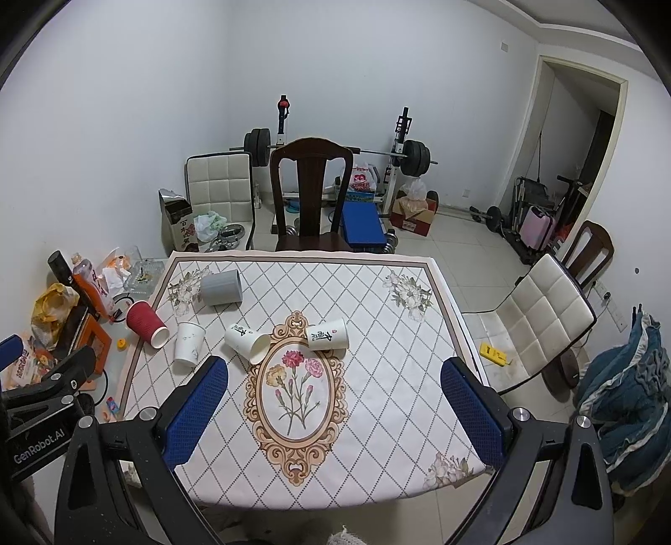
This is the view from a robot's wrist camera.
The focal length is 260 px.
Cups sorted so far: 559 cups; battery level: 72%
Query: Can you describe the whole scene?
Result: A room with white walls has a table in the middle, with several paper cups on its patterned cloth and chairs around it. Behind it stands a barbell on a rack, and assorted clutter sits to the left. Two dark gripper fingers with blue pads reach in from the bottom of the view.
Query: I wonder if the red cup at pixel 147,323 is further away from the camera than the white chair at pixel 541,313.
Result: No
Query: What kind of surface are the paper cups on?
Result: A table with a floral-patterned cloth
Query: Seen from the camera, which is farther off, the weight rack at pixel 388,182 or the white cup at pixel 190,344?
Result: The weight rack
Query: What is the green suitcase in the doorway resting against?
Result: The suitcase there is pinkish-purple, not green.
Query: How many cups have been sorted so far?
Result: So far, 559 cups have been sorted.
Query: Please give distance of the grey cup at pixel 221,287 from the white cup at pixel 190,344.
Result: 6.5 inches
